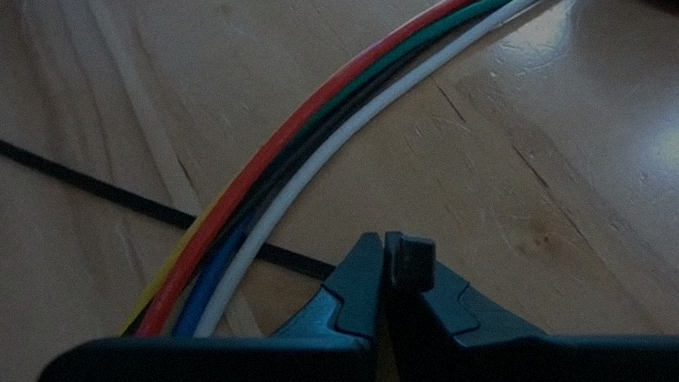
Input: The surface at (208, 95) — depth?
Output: 5.7 inches.
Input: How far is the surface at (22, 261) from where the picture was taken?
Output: 4.6 inches.
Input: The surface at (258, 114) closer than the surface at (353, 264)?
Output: No.
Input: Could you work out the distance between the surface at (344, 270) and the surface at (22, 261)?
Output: 3.8 inches.
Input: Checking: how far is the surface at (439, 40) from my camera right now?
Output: 5.9 inches.
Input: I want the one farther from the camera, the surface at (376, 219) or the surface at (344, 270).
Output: The surface at (376, 219).
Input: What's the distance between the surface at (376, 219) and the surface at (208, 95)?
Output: 3.0 inches.
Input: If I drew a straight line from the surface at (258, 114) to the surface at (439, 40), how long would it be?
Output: 2.8 inches.
